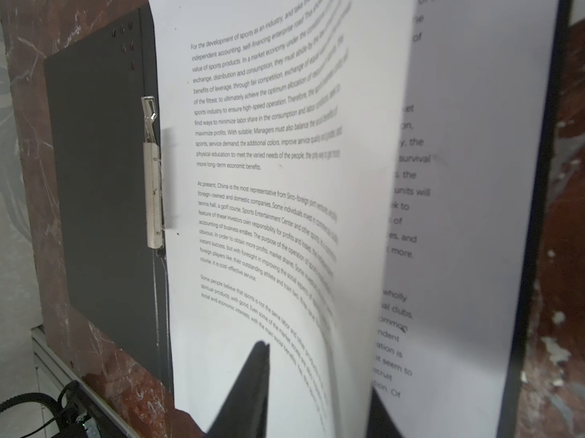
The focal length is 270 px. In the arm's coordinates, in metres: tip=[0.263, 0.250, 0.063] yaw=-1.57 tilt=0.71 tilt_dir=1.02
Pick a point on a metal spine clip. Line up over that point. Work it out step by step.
Metal spine clip: pixel (151, 153)
Spot straight below the gripper: (353, 298)
Offset right in the picture ≈ -0.157 m
Offset up in the picture ≈ 0.068 m
Picture right, in the arm's axes = (cos(yaw), sin(yaw)) = (cos(-1.57), sin(-1.57)) = (0.001, -1.000)
Picture up, in the arm's axes = (-sin(yaw), cos(yaw)) = (1.000, 0.001)
Move = offset right × picture right + offset up × picture up = -0.157 × (0.001, -1.000) + 0.068 × (1.000, 0.001) = (0.068, 0.157) m
Goal = tip + move = (0.263, 0.250) + (0.068, 0.157) = (0.331, 0.407) m
Distance to move = √(0.068² + 0.157²) = 0.171 m
Lined up before the move (within 0.02 m)? 0.171 ≥ 0.02, so no
